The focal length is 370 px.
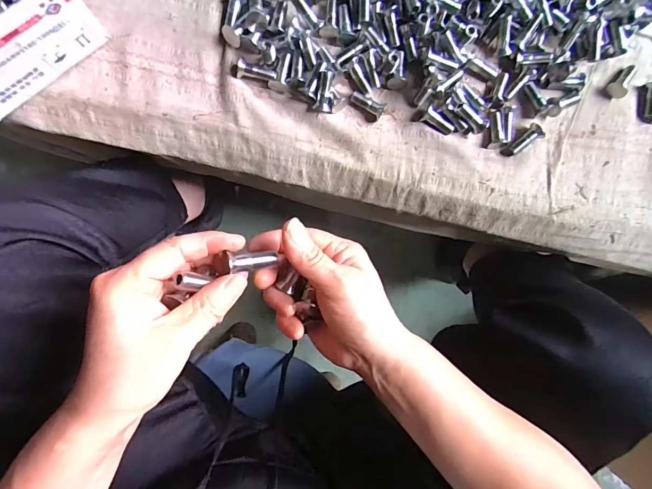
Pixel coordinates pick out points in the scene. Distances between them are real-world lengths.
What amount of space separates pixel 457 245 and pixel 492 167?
284mm

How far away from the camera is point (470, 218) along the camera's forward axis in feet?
1.340

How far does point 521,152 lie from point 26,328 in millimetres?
455

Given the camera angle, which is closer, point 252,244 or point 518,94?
point 252,244

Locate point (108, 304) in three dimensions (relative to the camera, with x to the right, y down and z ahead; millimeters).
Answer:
(-114, 32, 200)

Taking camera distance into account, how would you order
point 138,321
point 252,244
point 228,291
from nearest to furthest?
point 138,321 → point 228,291 → point 252,244

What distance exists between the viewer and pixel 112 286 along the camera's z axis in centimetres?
20.3

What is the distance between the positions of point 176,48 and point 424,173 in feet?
0.890

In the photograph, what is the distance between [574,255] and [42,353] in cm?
51.7

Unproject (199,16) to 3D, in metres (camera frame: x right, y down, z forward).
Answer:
(-0.122, -0.221, 0.366)

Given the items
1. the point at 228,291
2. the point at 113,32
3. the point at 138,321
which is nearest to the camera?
the point at 138,321

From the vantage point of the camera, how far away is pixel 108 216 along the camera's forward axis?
0.345 metres

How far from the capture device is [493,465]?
23.8 cm

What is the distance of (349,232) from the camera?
2.385ft

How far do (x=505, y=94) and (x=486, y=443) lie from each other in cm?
32.9

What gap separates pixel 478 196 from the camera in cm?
38.4

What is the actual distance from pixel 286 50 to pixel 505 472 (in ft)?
1.274

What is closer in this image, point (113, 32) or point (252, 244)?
point (252, 244)

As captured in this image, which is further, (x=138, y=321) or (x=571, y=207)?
(x=571, y=207)

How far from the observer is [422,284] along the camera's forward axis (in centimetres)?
69.6

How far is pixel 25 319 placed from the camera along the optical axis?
0.846 feet

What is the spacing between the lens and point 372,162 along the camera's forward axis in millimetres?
372

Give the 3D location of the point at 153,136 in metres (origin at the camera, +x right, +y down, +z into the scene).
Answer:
(-0.167, -0.105, 0.369)
